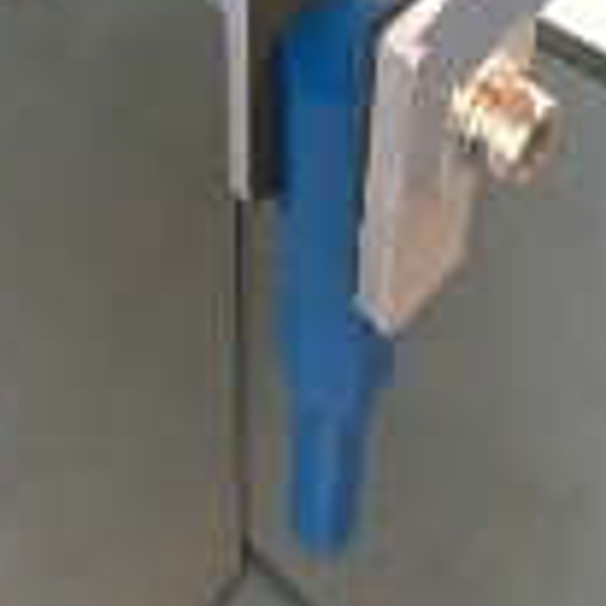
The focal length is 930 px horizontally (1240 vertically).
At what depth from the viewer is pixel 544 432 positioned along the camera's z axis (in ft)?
1.164

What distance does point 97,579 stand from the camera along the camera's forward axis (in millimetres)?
366

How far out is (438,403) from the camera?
1.225 ft

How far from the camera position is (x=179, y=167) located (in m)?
0.400

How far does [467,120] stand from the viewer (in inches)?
4.57

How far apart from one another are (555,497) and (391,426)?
0.069m

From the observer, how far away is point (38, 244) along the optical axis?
361 millimetres

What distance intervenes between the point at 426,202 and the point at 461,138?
13 mm

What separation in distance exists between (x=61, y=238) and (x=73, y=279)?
0.043 ft

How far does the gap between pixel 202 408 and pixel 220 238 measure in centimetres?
5.7

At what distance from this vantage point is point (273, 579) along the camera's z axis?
0.414 m

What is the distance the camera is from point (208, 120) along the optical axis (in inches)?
16.13

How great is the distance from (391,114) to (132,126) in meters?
0.284

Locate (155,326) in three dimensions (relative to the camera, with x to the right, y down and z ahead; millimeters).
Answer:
(-62, 8, 389)

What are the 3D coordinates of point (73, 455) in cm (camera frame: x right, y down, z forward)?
(-9.2, 4.6, 36.3)

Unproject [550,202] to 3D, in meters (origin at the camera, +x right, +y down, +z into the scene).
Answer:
(0.092, -0.028, 0.350)

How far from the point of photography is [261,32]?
0.141 m

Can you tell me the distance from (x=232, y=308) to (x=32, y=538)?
0.117 m
